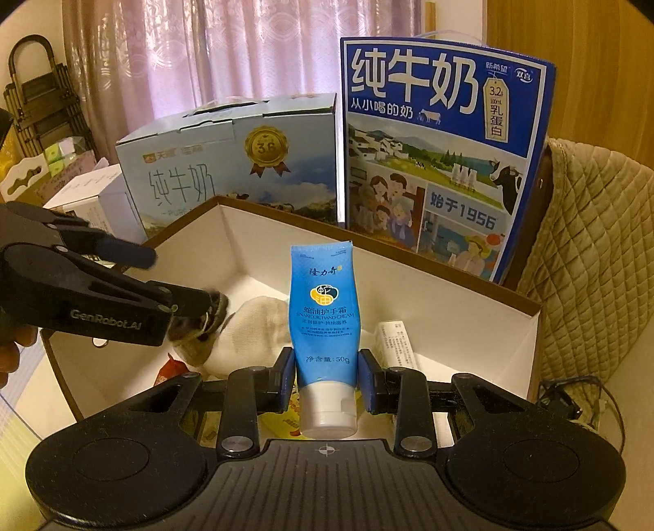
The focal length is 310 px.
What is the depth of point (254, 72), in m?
1.020
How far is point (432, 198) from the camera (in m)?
0.310
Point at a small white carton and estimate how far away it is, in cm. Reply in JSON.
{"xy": [395, 345], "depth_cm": 26.1}
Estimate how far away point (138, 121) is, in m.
1.191
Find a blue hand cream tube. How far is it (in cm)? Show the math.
Position in the image: (324, 311)
Edge pixels: (291, 344), (360, 339)
Size in pixels = sqrt((360 - 291)**2 + (344 - 339)**2) = 69 px
Actual size ~ 3.4 cm
Distance = focal length * actual size / size in pixels = 310 * 3.4 / 69 = 15.3 cm
